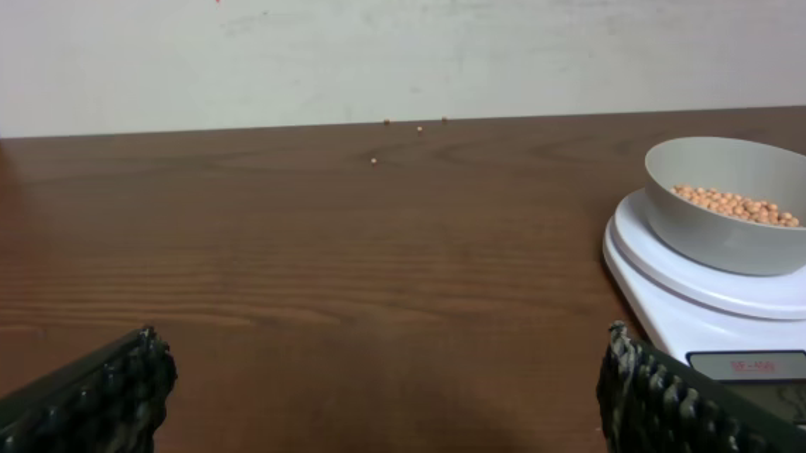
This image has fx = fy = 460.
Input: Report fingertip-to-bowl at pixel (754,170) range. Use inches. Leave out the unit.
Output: 14.3
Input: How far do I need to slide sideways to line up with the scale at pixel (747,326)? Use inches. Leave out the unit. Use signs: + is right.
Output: +8.3
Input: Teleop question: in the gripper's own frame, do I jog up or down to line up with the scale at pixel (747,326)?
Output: down
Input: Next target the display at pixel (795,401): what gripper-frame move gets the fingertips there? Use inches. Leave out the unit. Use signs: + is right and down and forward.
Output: +8.2, +4.9, +3.7
